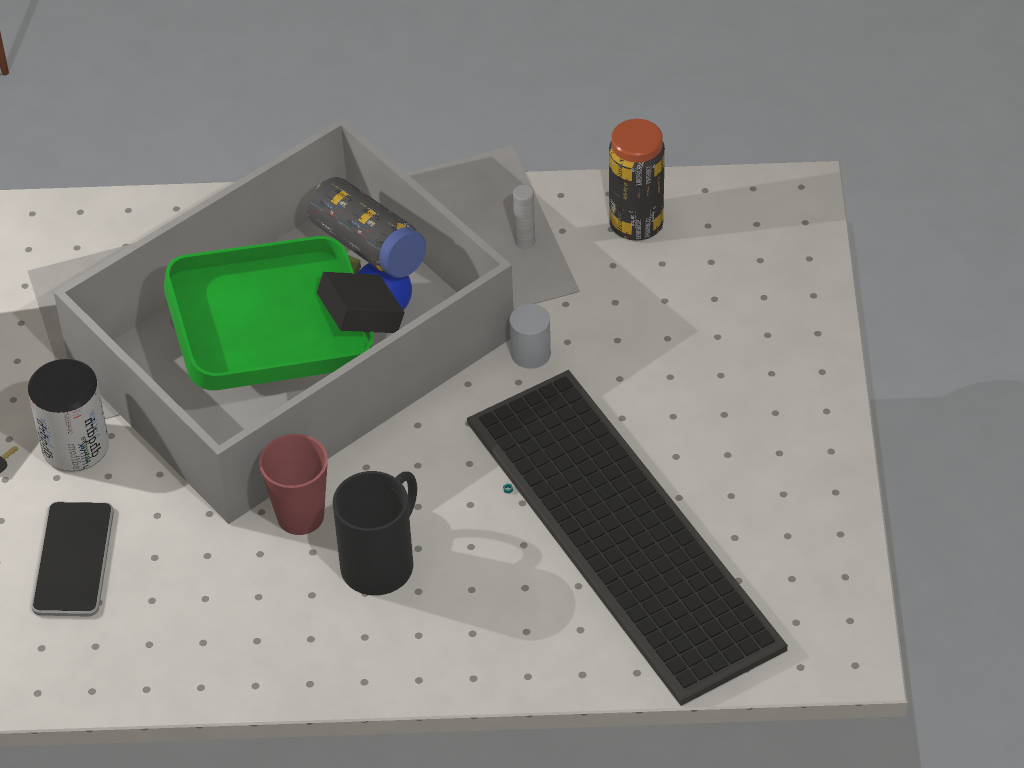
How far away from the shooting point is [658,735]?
406.1 centimetres

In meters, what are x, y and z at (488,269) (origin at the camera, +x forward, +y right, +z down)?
(3.426, -0.026, -0.126)

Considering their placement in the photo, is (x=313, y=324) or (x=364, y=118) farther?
(x=364, y=118)

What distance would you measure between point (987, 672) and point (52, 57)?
180.0 cm

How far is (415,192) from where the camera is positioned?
3472mm

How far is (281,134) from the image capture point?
4773mm

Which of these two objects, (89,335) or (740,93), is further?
(740,93)

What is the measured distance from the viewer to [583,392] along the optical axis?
11.206 feet

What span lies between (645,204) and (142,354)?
591 millimetres

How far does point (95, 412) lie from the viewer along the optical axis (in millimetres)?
3330

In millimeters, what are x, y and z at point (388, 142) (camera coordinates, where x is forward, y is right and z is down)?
(4757, -189, -369)

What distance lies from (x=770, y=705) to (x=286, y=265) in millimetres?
738

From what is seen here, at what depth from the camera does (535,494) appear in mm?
3328

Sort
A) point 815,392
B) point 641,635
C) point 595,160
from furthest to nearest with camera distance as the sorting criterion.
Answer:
point 595,160 > point 815,392 > point 641,635

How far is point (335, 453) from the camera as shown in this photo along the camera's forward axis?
3.385 m

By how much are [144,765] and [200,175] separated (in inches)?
41.52

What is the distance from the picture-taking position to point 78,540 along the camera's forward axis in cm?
331.2
